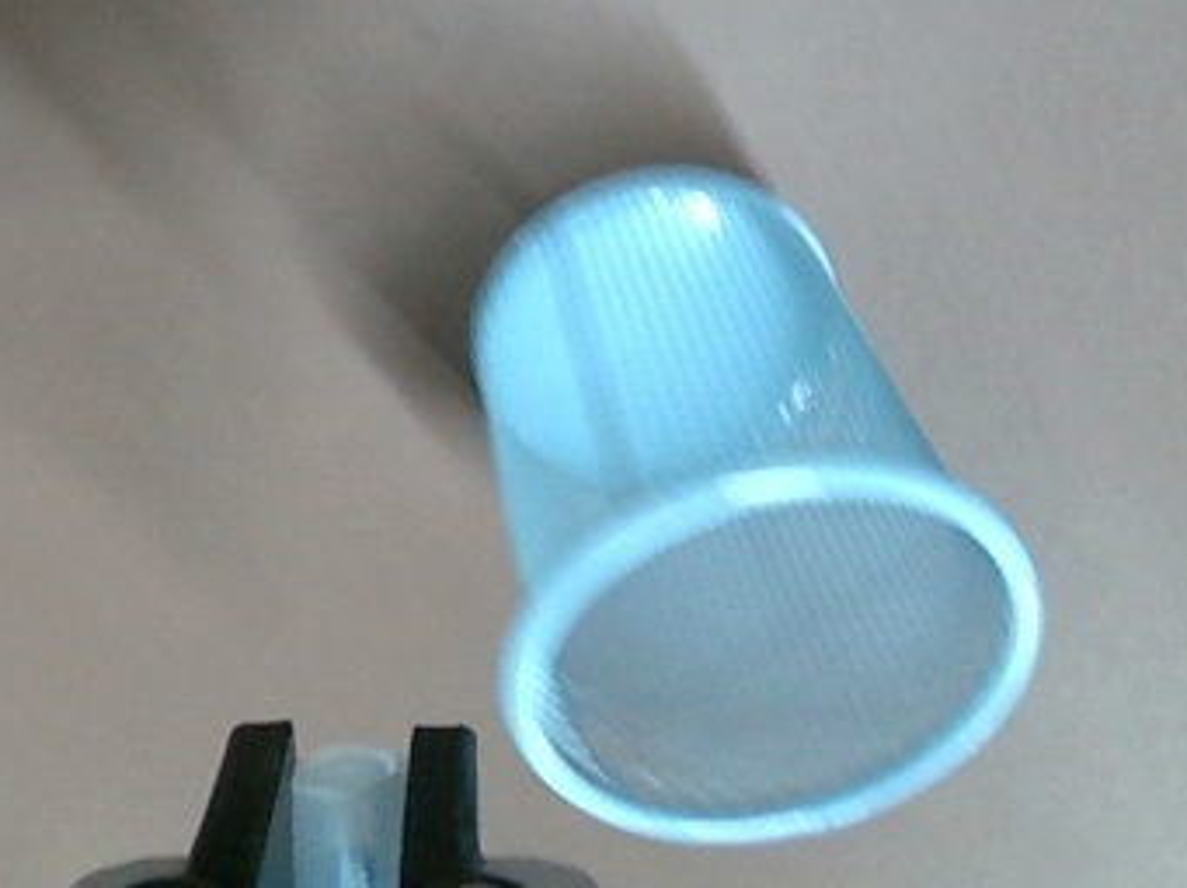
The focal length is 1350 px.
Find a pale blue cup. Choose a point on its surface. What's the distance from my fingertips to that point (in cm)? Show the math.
Where the fingertips would meet: pixel (351, 799), depth ≈ 16.4 cm
Pale blue cup: pixel (722, 701), depth ≈ 26.3 cm
Ahead = object depth − fingertip depth = 26.3 − 16.4 = 9.9 cm
Right of the fingertips ≈ 6.6 cm
Down from the fingertips ≈ 1.7 cm
Total distance = √(ahead² + right² + down²) = √(9.9² + 6.6² + 1.7²) = 12.0 cm
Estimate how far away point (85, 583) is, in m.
0.32
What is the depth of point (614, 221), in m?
0.27
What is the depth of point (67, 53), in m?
0.25
